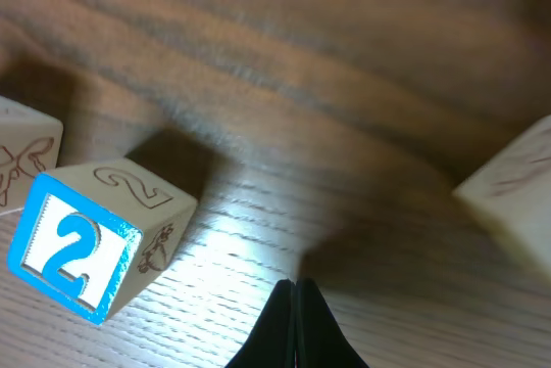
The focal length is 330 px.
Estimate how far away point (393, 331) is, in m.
0.102
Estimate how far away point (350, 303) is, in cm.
10.2
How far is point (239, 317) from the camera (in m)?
0.109
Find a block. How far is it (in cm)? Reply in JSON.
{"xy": [106, 215], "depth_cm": 7.5}
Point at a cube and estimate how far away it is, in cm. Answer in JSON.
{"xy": [542, 194], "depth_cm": 6.2}
